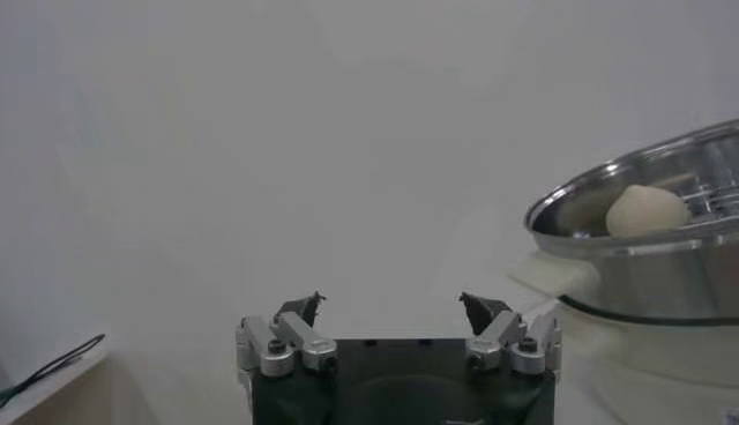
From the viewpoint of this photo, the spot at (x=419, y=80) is 61.8 cm away.
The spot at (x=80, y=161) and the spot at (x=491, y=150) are 67.1 cm apart.
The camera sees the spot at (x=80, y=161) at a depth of 60.1 cm.
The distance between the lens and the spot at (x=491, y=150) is 64.3 cm.
